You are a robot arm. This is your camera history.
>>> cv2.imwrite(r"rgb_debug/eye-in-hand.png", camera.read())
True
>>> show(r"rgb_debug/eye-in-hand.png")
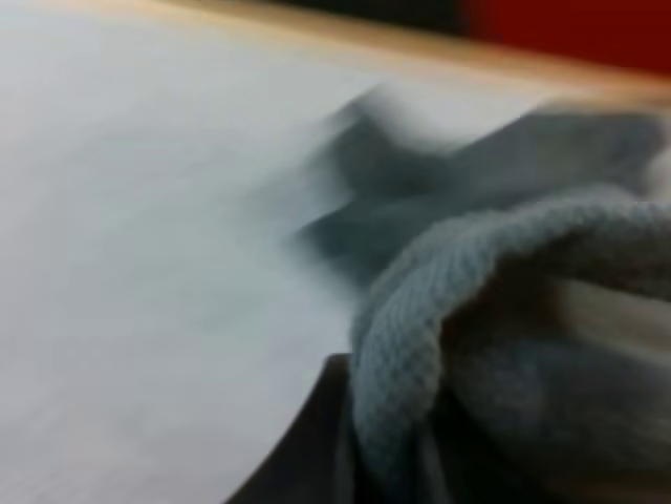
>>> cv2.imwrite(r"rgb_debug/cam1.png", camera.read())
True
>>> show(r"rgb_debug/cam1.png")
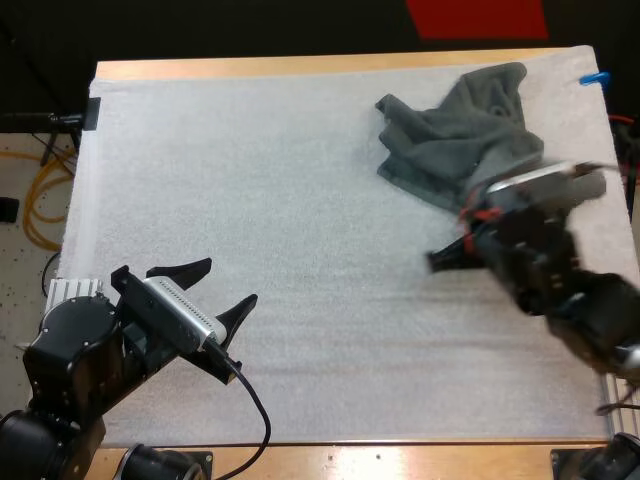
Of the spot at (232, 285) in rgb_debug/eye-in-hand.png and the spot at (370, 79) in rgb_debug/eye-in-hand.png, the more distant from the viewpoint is the spot at (370, 79) in rgb_debug/eye-in-hand.png.
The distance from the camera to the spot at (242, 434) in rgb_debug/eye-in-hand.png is 36 cm.
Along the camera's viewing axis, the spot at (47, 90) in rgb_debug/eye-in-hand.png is 51 cm out.
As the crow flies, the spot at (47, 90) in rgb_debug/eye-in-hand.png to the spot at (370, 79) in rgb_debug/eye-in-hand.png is 26 cm.
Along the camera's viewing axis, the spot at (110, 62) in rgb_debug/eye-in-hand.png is 53 cm out.
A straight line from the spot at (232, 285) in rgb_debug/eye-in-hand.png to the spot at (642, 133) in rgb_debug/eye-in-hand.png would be 31 cm long.
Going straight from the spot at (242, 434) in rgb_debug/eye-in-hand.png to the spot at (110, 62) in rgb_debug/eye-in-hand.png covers 34 cm.
